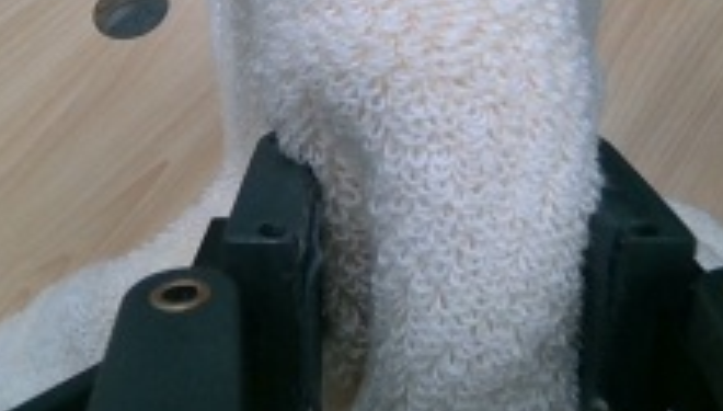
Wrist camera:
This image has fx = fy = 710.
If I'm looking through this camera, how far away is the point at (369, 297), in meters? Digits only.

0.090

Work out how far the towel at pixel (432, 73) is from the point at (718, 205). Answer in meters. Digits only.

0.340

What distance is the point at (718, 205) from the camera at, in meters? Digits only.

0.373

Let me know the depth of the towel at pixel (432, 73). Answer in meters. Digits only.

0.084

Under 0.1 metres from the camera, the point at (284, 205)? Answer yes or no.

yes

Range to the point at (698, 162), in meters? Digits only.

0.384

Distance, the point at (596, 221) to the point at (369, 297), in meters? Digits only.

0.029

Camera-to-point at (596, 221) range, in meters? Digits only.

0.083

